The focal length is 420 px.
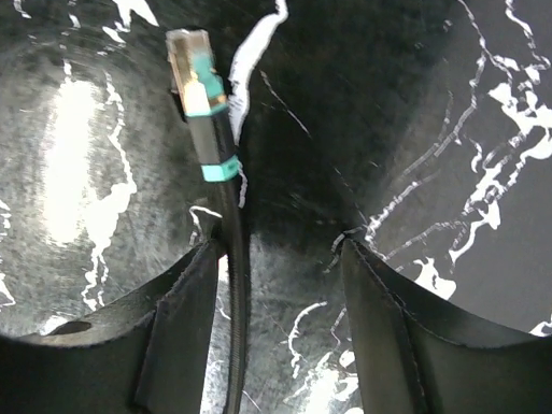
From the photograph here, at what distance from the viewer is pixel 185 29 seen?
12.2 cm

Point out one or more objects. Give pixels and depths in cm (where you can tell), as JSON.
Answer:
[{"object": "thin black cable", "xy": [237, 341]}, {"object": "plug", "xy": [192, 67], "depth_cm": 11.8}]

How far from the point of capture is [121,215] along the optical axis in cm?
14.8

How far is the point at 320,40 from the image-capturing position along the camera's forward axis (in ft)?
0.406

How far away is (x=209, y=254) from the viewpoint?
0.135m

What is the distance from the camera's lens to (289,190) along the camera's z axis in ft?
0.472

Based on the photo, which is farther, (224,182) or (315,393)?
(315,393)

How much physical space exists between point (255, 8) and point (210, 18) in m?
0.014

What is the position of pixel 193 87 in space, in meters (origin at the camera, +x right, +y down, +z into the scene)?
(-0.024, -0.034, 0.121)

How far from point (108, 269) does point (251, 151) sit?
70 mm

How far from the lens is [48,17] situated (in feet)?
0.397

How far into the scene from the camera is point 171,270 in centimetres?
11.4

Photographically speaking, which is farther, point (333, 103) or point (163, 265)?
point (163, 265)

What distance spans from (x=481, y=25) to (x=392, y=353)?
100 mm

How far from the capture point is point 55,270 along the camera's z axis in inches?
6.18

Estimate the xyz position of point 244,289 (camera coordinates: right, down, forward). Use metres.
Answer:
(-0.012, 0.031, 0.159)

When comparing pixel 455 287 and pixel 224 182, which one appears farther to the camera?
pixel 455 287

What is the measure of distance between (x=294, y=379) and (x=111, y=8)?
154 mm
